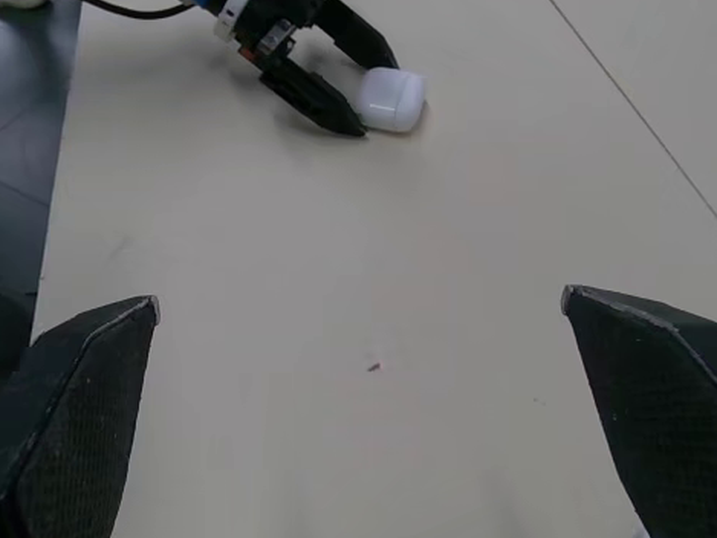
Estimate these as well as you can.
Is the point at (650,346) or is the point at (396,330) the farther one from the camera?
The point at (396,330).
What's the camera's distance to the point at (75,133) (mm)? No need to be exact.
About 362 millimetres.
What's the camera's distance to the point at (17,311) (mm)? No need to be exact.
About 441 millimetres.
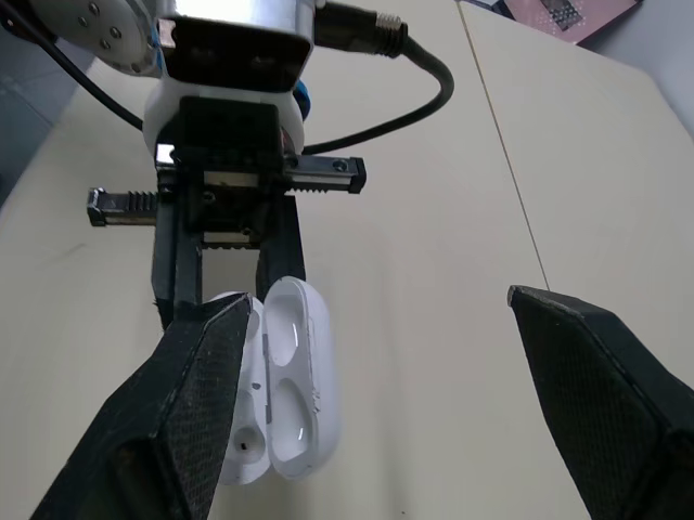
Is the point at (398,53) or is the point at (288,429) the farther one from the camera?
The point at (398,53).
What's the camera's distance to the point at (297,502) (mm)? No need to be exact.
About 209 millimetres.
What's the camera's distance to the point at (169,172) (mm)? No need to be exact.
About 138 millimetres.
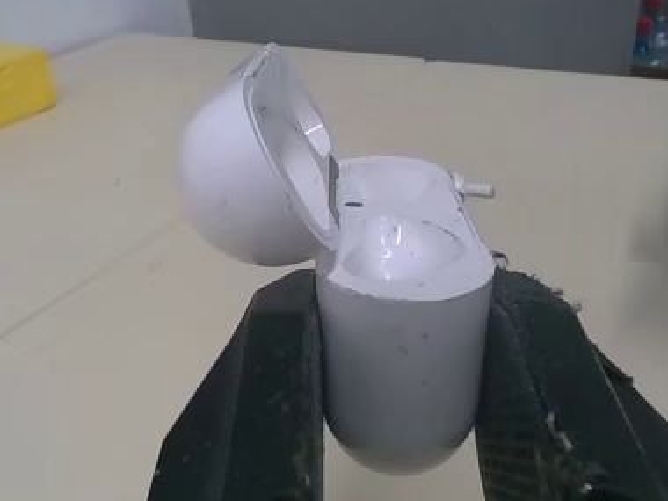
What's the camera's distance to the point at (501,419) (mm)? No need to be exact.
About 75 millimetres.
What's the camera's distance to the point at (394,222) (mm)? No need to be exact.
About 83 millimetres.
